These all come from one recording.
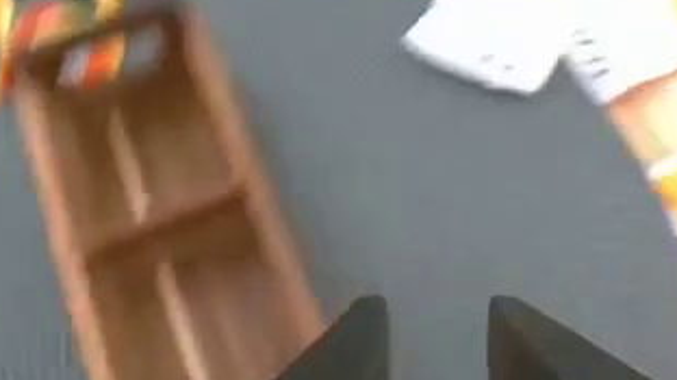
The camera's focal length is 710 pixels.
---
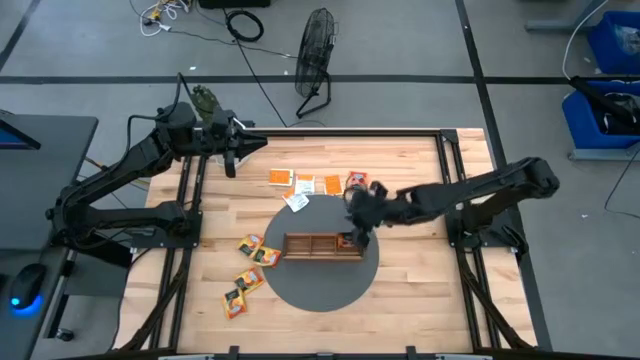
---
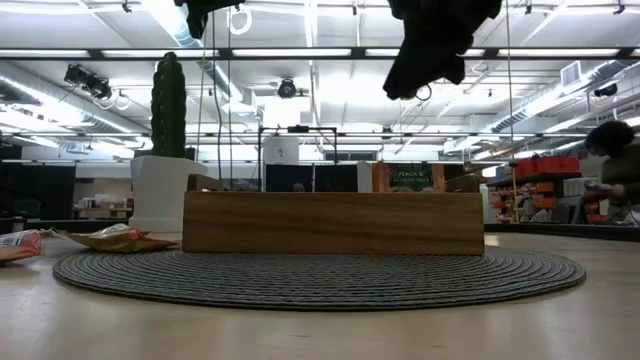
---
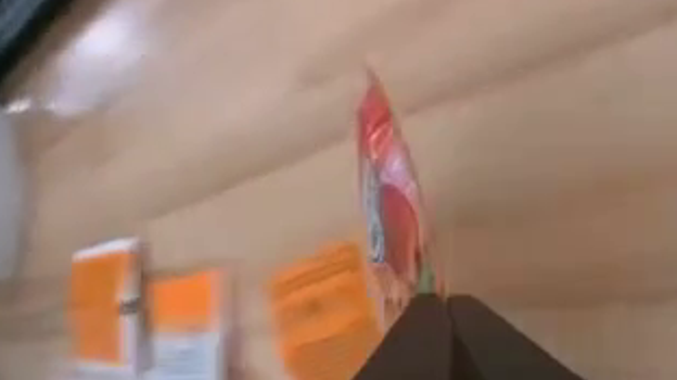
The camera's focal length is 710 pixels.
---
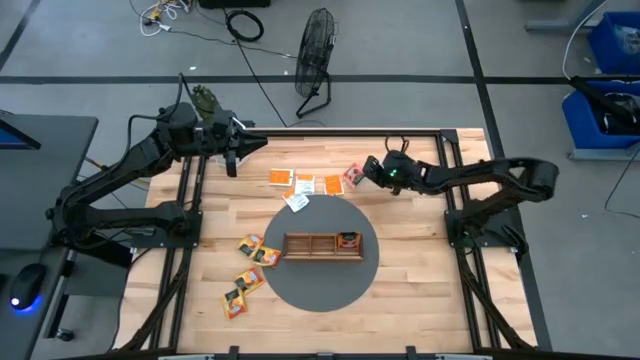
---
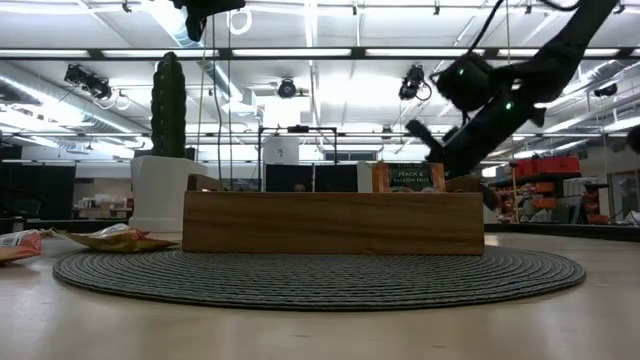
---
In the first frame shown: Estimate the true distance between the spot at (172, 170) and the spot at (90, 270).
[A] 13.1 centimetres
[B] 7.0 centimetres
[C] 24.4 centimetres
B
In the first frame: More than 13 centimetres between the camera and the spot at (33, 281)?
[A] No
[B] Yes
B
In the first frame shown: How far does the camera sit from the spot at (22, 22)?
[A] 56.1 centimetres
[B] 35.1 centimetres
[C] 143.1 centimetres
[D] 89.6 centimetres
B
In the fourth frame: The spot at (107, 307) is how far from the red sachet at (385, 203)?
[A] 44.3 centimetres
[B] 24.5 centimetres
B
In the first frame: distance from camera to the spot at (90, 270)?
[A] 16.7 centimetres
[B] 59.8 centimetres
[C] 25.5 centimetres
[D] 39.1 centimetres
C
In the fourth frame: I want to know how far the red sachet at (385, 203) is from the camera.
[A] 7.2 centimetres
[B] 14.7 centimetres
B
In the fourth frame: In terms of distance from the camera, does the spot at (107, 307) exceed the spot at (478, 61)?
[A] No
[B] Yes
B
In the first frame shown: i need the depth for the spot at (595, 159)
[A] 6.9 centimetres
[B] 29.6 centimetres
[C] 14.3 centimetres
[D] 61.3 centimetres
B
